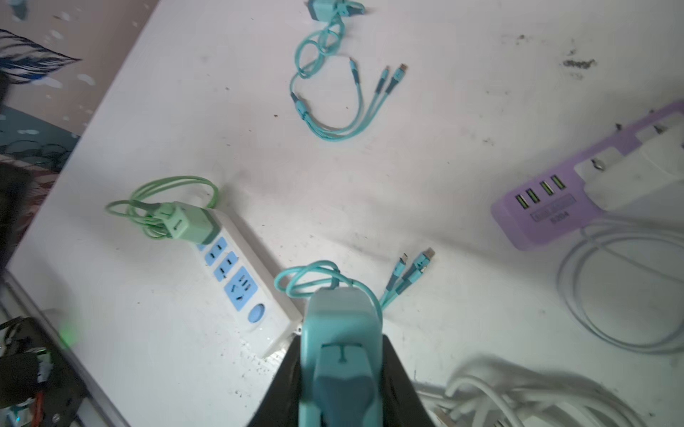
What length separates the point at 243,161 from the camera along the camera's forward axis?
349 mm

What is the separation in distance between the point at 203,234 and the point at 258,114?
0.610ft

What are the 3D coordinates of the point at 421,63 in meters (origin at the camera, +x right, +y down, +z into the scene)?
(0.101, -0.172, 0.300)

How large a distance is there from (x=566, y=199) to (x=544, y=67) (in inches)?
5.95

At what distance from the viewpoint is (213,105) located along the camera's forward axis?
0.397m

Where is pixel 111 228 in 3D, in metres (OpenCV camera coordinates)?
(-0.383, 0.029, 0.399)

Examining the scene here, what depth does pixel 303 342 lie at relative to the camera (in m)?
0.074

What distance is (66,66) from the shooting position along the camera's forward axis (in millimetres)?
493

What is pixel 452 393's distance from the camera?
8.30 inches

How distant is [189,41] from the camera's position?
463 mm

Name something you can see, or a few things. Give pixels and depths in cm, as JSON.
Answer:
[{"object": "speckled matt table", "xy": [443, 148], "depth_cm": 26.7}, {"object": "glossy white plastic power strip", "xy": [258, 265], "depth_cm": 28.1}, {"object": "smooth matt plastic teal plug", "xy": [341, 332], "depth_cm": 7.4}]

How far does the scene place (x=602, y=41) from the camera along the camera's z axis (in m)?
0.245

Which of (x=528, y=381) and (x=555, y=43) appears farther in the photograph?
(x=555, y=43)

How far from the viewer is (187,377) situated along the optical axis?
293 mm

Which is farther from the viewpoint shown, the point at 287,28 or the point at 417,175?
the point at 287,28

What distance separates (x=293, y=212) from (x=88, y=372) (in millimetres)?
369

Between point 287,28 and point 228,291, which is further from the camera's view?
point 287,28

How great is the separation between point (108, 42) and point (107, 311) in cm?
54.9
